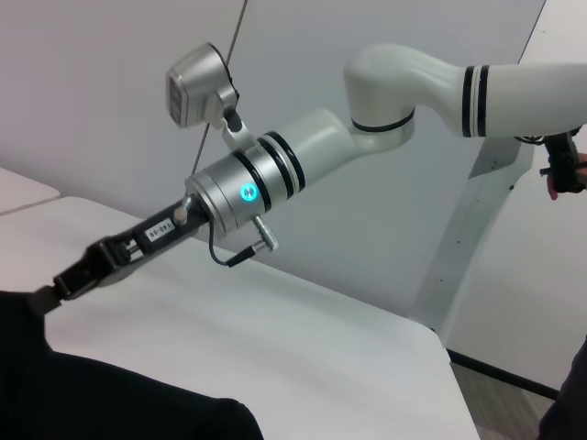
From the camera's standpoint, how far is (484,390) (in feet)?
8.180

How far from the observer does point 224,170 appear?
47.1 cm

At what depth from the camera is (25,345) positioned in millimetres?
415

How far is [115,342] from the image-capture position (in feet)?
1.606

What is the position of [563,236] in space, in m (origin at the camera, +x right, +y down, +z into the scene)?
(1.149, 0.057, 2.347)

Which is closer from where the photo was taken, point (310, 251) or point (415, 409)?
point (415, 409)

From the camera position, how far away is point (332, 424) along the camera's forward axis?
48.1cm

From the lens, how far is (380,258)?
2.738 ft

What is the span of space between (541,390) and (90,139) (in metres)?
2.434

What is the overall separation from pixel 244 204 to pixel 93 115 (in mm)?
459

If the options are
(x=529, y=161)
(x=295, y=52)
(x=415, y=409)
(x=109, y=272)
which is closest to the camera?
(x=109, y=272)

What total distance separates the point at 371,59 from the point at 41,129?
1.840 feet

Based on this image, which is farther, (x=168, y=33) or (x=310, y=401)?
(x=168, y=33)

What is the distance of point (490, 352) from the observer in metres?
2.541

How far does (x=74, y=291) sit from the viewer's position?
1.476 ft

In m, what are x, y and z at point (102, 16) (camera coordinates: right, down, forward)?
(-0.261, -0.291, 0.794)

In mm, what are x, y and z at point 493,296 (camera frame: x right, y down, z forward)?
(901, 321, 2457)

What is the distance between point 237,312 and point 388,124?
0.272 m

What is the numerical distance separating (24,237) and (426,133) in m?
0.534

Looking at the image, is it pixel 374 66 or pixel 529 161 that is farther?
pixel 529 161

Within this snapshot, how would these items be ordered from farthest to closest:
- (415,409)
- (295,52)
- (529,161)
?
(529,161)
(295,52)
(415,409)

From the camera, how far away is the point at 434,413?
0.562 meters

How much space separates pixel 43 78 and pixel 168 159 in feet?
0.700
